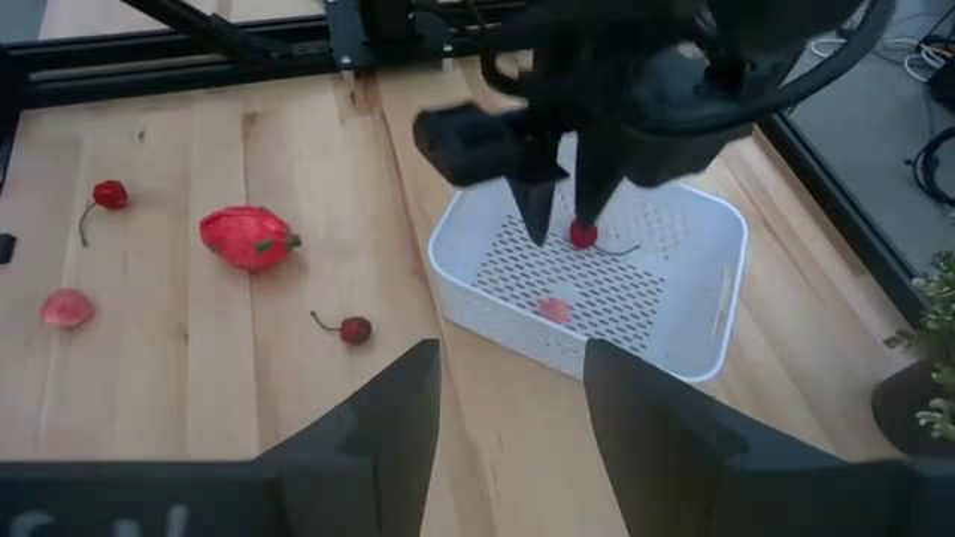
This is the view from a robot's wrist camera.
Prompt: By how much, and which way, is the red cherry located at x=578, y=240 off to the side of the gripper?
A) 77 millimeters right
B) 77 millimeters left
Response: A

Prompt: How far ahead of the fingertips, along the approach axis, is the red cherry located at x=578, y=240?
A) 522 millimeters
B) 294 millimeters
Response: B

Prompt: Is the basket located at x=651, y=297 at a distance of less than 100 millimeters from the tips of the gripper fingers?
A) Yes
B) No
Response: B

Prompt: To get my fingers lined up with the red fruit located at x=249, y=237, which way and how far do I move sideways?
A) 177 millimeters right
B) 177 millimeters left
Response: B

